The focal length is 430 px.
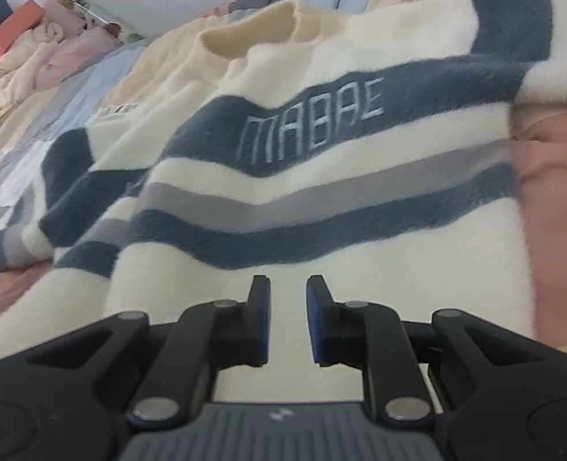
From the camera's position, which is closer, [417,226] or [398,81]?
[417,226]

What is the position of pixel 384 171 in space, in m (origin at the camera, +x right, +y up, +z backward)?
(0.068, 0.039, -0.283)

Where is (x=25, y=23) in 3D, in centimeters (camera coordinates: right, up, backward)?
(-128.3, 97.6, -164.8)

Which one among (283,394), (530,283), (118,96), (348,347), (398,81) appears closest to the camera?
(348,347)

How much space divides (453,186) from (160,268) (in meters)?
0.19

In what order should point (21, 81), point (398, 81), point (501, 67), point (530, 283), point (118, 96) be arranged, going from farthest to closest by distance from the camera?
point (21, 81)
point (118, 96)
point (398, 81)
point (501, 67)
point (530, 283)

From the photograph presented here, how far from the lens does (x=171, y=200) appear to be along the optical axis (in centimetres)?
31.5

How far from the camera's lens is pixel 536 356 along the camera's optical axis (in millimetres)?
68

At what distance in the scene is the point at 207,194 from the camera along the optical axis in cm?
32.5

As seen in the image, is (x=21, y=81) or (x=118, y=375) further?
(x=21, y=81)

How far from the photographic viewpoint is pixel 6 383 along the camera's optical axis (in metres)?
0.06

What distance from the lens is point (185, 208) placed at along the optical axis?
312mm

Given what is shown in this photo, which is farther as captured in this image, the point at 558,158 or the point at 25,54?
the point at 25,54

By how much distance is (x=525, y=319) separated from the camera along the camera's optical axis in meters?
0.18

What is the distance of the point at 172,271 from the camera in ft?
0.91

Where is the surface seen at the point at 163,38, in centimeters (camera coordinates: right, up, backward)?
(-24.6, 38.2, -78.1)

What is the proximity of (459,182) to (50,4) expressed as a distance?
7.340ft

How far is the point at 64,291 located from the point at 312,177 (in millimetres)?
220

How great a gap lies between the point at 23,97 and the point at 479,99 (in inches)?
75.04

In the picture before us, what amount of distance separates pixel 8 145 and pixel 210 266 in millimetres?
854

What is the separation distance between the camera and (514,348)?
0.239ft

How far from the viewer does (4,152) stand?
835 millimetres

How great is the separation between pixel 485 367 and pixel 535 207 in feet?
0.64
